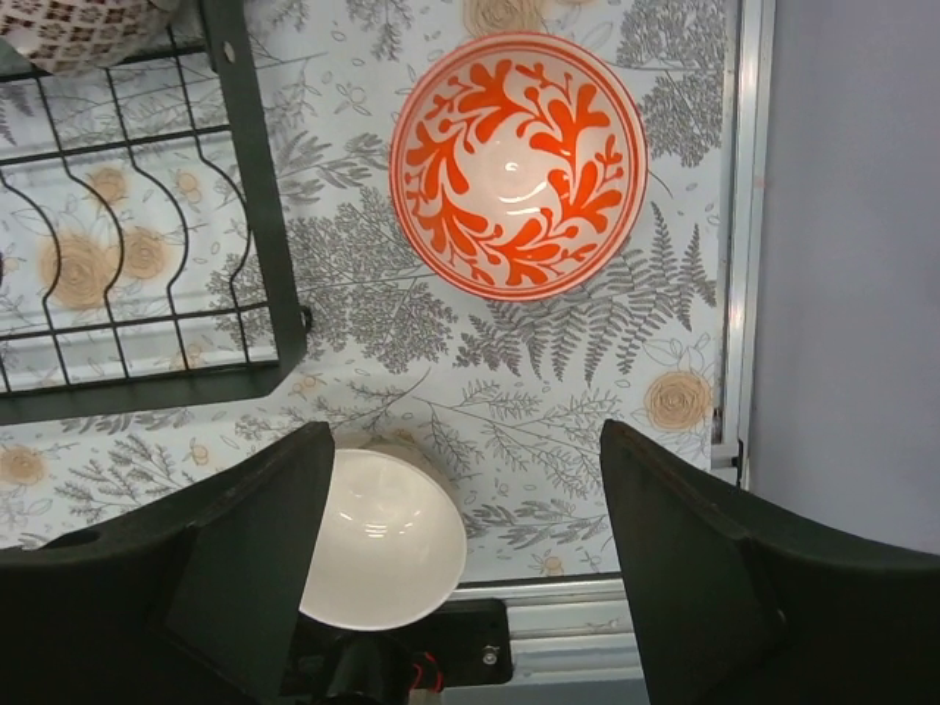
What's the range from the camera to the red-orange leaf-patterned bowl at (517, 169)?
The camera is 11.7 in from the red-orange leaf-patterned bowl.
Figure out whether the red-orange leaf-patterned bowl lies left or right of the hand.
Right for the red-orange leaf-patterned bowl.
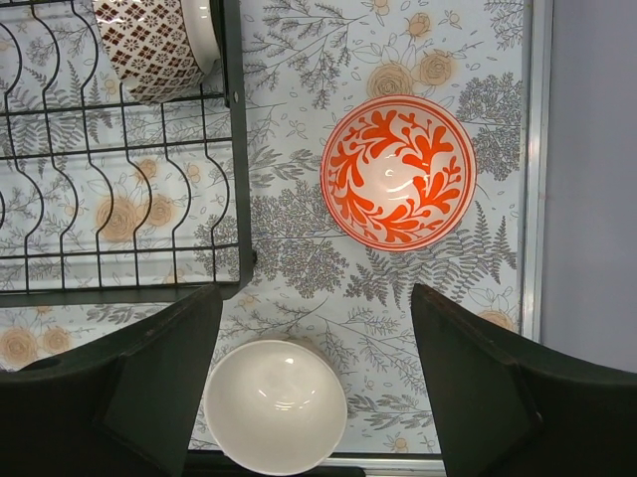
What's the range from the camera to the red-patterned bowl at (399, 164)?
The camera is 13.0 in from the red-patterned bowl at (399, 164).
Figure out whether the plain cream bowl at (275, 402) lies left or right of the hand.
Left for the plain cream bowl at (275, 402).
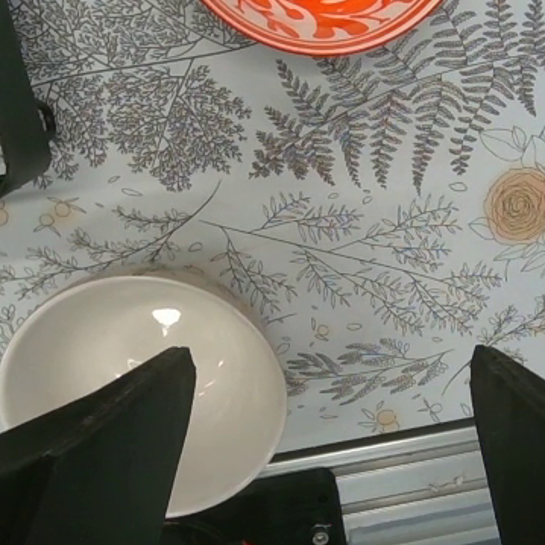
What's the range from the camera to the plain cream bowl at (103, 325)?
The camera is 11.7 in from the plain cream bowl at (103, 325).
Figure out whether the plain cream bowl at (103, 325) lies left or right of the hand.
Left for the plain cream bowl at (103, 325).
